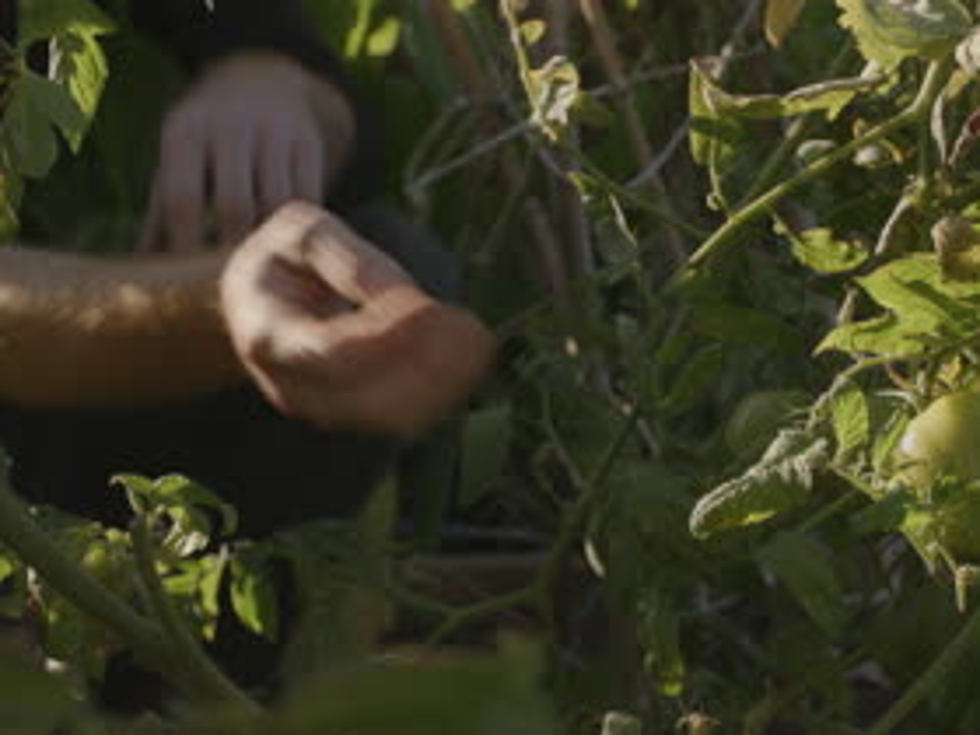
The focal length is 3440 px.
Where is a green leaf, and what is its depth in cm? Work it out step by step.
Pixel: (435, 715)
Opposite edges: (288, 698), (554, 729)
Apparent size = sqrt((554 - 288)^2 + (729 - 698)^2) = 268 px
Real size ≈ 6.9 cm
Depth = focal length * real size / apparent size = 3440 * 6.9 / 268 = 88.6 cm
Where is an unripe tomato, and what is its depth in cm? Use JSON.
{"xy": [967, 442], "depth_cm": 162.3}
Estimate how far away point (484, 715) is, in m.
0.888
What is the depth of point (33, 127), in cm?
158.9
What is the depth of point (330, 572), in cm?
231.1
